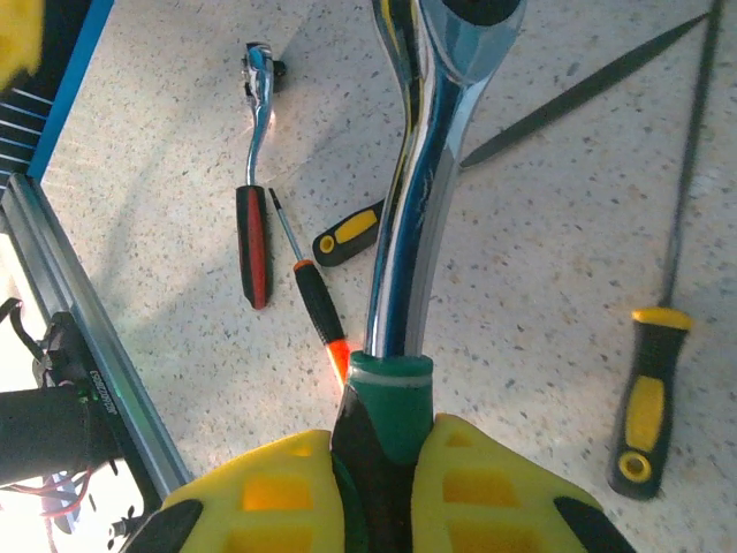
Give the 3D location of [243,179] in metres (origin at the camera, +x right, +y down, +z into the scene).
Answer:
(-0.077, -0.062, 0.275)

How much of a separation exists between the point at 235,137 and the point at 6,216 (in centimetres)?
37.4

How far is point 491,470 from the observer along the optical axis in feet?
0.230

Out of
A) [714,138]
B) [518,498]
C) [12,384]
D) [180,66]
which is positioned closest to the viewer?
[518,498]

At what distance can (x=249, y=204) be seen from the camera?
0.240 meters

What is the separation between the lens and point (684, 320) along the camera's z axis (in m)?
0.139

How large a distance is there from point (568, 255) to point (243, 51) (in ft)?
0.779

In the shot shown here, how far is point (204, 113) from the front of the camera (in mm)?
302

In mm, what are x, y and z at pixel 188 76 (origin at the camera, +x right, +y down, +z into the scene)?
(-129, -145, 317)

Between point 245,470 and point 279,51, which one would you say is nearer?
point 245,470

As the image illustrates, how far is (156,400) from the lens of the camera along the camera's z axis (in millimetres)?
306

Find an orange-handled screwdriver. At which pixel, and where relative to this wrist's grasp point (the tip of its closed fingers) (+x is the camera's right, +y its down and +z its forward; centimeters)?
[314,302], offset (-2.8, -2.4, 12.8)

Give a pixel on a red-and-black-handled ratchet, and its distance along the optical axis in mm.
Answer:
[253, 225], 239 mm

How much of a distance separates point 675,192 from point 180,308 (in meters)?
0.277

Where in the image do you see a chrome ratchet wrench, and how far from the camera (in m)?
(405,196), 0.078 m

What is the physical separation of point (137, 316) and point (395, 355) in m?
0.303

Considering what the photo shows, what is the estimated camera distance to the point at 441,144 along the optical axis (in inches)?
2.98

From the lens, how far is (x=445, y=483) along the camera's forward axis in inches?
2.62

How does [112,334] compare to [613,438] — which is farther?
[112,334]

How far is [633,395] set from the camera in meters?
0.141
